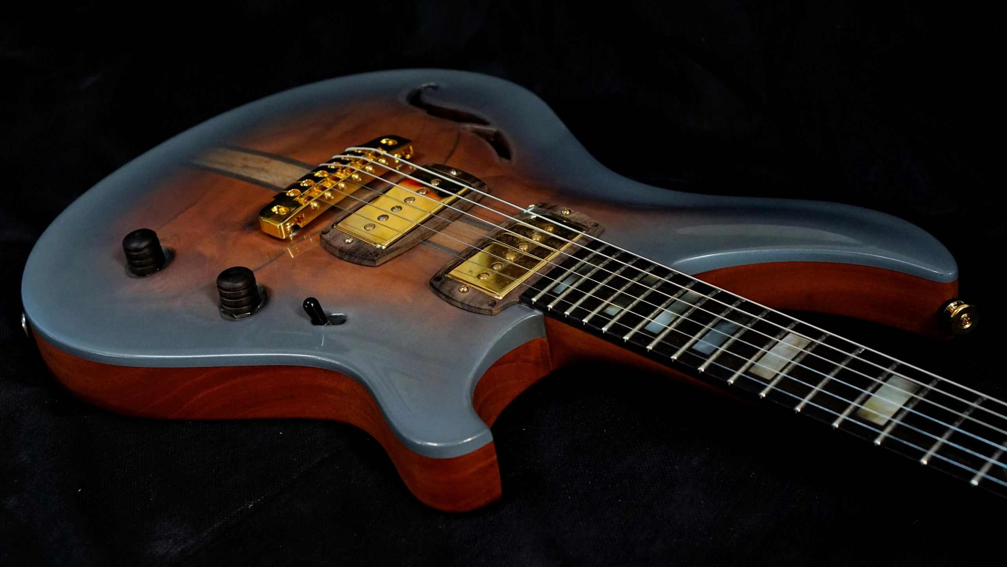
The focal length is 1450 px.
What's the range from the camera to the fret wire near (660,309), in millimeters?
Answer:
531 millimeters.
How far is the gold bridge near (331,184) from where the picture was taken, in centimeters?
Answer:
61.1 centimeters.
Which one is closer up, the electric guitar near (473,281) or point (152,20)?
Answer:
The electric guitar near (473,281).
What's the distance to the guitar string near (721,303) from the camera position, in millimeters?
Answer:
530 millimeters.
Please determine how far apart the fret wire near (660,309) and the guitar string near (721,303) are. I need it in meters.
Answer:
0.022 meters.
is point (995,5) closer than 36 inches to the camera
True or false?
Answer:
True.
